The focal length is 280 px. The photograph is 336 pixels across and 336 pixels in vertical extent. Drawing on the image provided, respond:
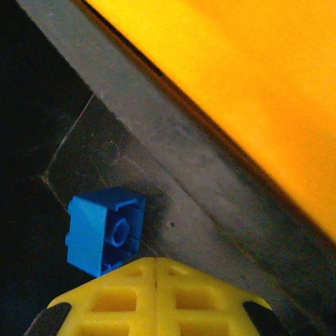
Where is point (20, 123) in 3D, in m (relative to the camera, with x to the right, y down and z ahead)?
(-0.071, -0.022, 0.127)

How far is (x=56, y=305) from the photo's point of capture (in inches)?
2.37

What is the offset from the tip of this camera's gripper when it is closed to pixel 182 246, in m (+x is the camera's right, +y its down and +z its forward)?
(0.011, 0.003, 0.041)

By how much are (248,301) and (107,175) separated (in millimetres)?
104

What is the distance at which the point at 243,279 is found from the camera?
0.400 feet

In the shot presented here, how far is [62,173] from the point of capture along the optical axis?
16.5 cm

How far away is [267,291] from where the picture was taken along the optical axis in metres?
0.118

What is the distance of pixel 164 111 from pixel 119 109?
0.011 m

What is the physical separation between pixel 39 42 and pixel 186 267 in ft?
0.321

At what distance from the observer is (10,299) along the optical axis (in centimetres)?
11.9

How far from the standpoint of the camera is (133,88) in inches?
2.49

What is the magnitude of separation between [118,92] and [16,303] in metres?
0.112

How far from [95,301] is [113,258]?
5.9 centimetres

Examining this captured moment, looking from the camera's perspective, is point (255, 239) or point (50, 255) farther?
point (50, 255)

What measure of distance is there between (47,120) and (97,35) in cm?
8.7

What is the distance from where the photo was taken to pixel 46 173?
0.559ft

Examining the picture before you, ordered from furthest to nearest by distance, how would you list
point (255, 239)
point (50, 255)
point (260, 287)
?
point (50, 255) > point (260, 287) > point (255, 239)

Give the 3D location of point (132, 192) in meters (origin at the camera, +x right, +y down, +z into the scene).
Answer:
(-0.018, 0.013, 0.139)

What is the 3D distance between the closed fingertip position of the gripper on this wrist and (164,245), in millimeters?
46

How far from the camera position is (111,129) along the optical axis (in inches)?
5.72

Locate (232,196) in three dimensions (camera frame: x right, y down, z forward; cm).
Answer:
(1.3, 0.6, 5.8)

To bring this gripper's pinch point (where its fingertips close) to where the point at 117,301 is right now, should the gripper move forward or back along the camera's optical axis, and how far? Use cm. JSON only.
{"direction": "back", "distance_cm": 2.2}

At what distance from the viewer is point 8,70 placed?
10.3cm

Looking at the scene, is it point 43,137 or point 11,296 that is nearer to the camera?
point 11,296

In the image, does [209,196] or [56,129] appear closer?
[209,196]

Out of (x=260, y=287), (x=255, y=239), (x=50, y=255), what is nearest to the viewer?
(x=255, y=239)

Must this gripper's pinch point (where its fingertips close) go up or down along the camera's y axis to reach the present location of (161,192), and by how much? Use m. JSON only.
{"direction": "up", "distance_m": 0.023}
